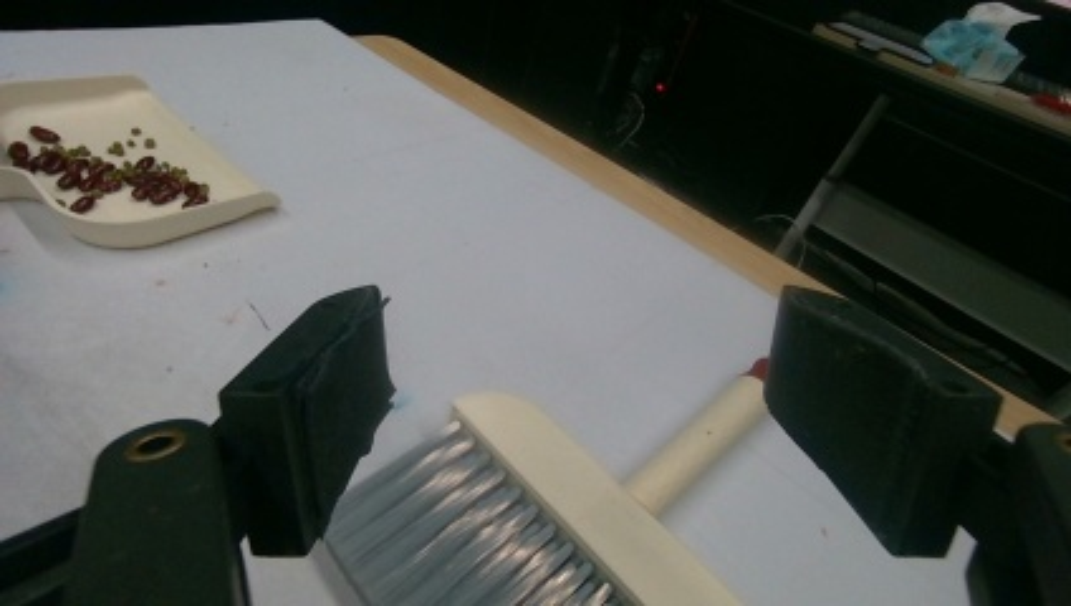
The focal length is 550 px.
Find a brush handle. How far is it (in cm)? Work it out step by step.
Position in the image: (663, 478)
Edge pixels: (692, 422), (720, 451)
Size in pixels = √((720 − 692)² + (451 − 422)²) = 40 px
True size ≈ 1.8 cm
Depth = focal length × true size / size in pixels = 550 × 1.8 / 40 = 24.8 cm
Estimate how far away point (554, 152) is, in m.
0.538
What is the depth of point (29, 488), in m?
0.191
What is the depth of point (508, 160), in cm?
46.7
